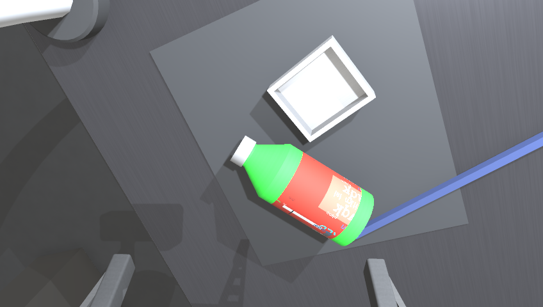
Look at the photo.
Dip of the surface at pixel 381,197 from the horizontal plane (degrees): 0
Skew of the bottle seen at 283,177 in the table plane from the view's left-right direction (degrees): 31
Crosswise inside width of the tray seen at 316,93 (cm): 6
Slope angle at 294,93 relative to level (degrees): 0
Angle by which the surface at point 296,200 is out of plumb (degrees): 87
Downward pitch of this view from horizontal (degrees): 62
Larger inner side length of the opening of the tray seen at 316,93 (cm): 7
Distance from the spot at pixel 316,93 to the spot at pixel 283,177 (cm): 9
